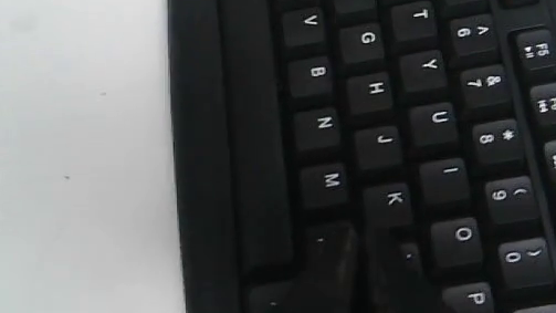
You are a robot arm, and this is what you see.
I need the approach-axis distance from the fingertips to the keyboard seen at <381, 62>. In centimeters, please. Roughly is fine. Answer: Around 8 cm forward.
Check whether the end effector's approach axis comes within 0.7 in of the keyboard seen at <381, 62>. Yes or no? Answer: no
